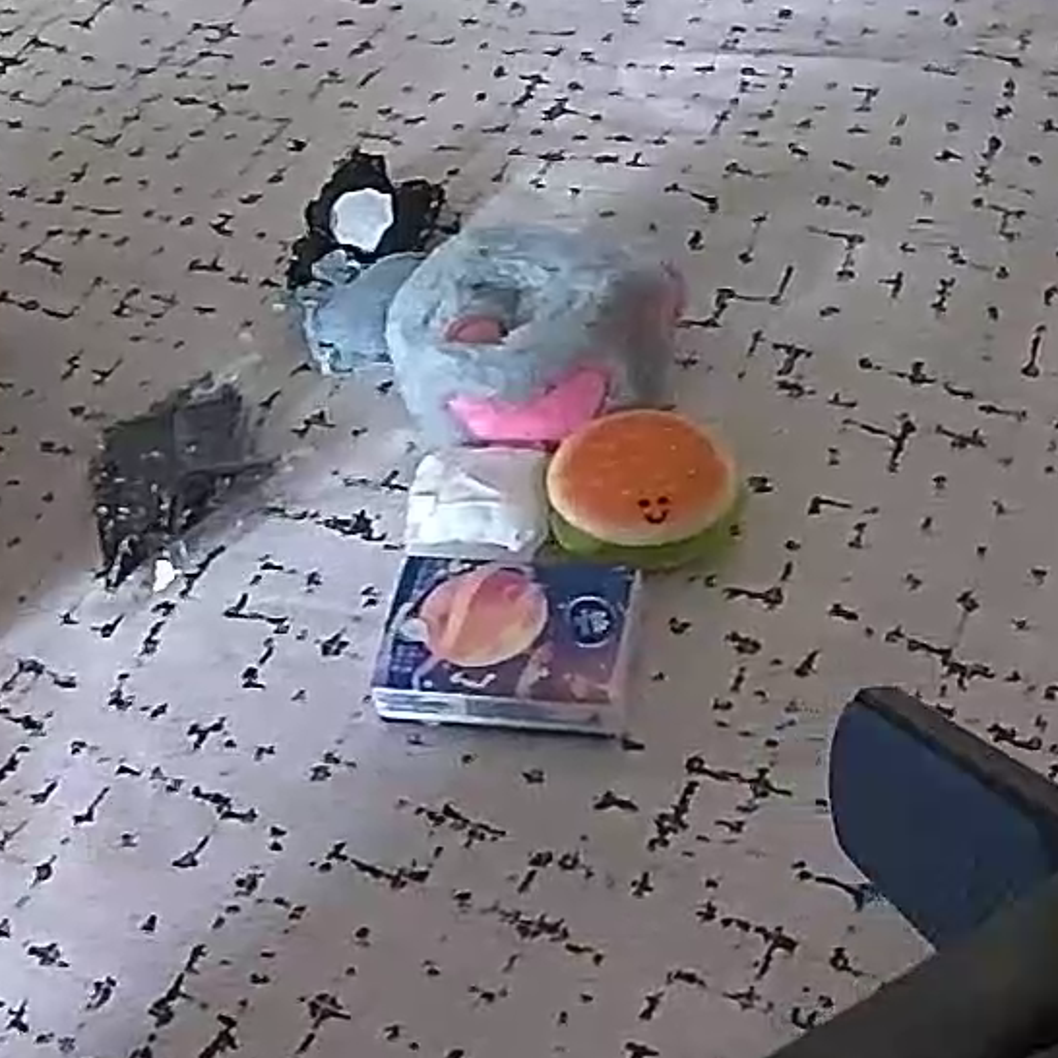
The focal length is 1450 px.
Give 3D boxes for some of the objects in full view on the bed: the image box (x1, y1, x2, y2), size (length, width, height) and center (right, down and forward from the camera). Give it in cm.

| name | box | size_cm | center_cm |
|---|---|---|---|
| blue patterned box | [370, 556, 639, 736] | [7.2, 5.1, 2.8] | [-0.5, 3.8, 43.2] |
| orange watermelon toy | [546, 409, 740, 570] | [5.7, 4.5, 3.2] | [3.8, -0.6, 46.2] |
| blue fluffy plush toy | [386, 225, 682, 448] | [9.1, 5.9, 6.1] | [0.5, -5.1, 48.3] |

